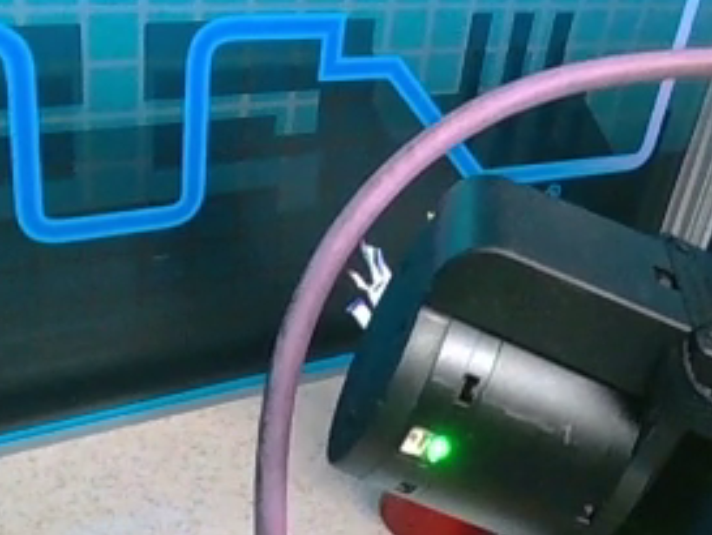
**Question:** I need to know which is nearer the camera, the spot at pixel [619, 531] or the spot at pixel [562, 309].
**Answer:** spot at pixel [562, 309]

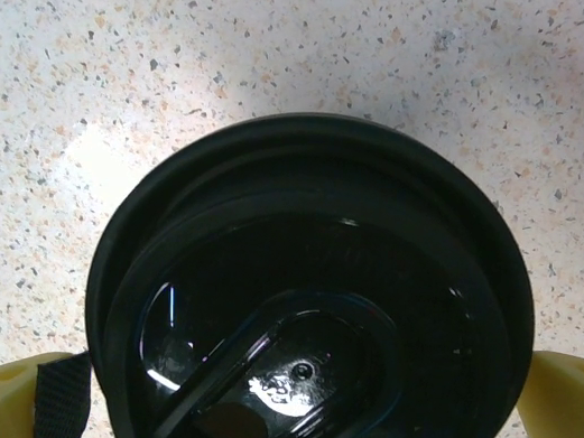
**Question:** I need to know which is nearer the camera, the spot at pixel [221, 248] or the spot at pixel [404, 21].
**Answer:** spot at pixel [221, 248]

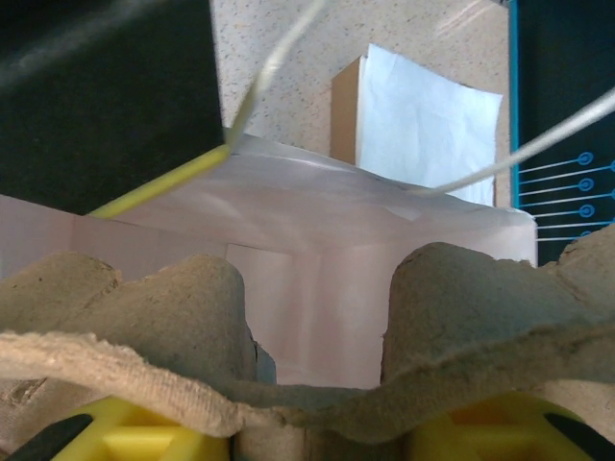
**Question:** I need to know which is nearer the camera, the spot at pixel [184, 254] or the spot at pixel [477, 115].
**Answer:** spot at pixel [184, 254]

